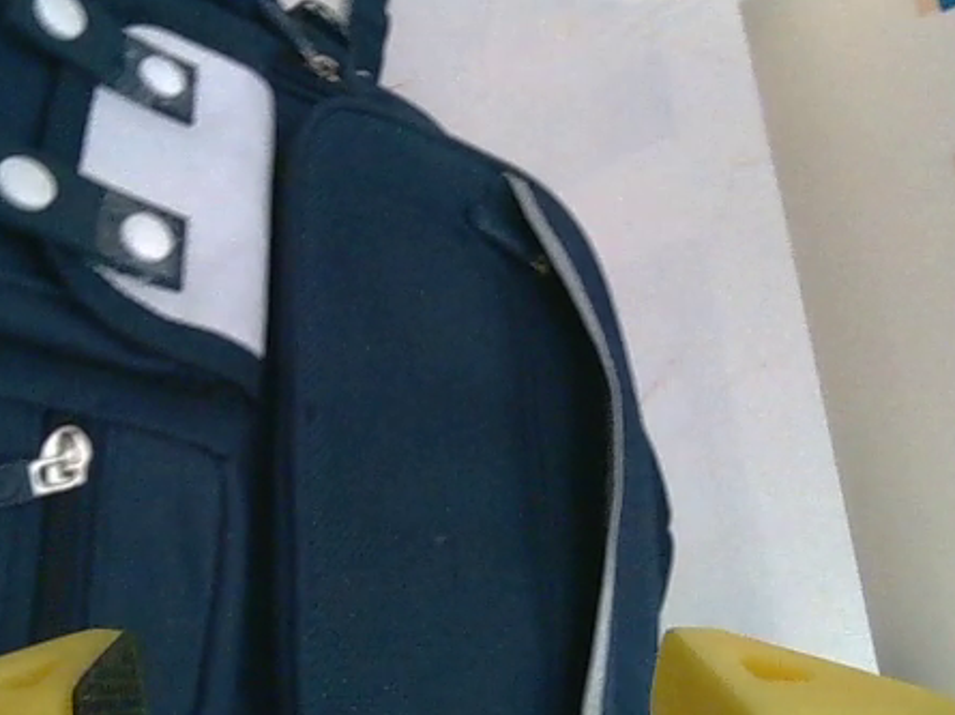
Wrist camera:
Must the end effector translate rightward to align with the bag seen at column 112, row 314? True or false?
false
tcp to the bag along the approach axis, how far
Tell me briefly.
Roughly 12.3 cm ahead of the tips.
